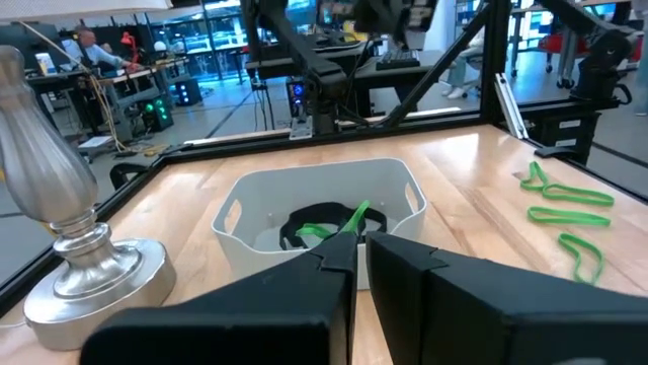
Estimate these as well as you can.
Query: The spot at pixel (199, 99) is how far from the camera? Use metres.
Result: It's 4.430 metres away.
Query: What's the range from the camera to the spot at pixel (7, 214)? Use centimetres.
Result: 260.3 centimetres from the camera.
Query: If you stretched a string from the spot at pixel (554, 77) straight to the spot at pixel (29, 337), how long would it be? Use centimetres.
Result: I'd say 459.1 centimetres.
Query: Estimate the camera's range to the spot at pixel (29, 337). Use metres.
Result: Maybe 0.310 metres.
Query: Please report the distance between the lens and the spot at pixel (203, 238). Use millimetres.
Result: That's 433 millimetres.
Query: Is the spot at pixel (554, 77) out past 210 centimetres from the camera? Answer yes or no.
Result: Yes.
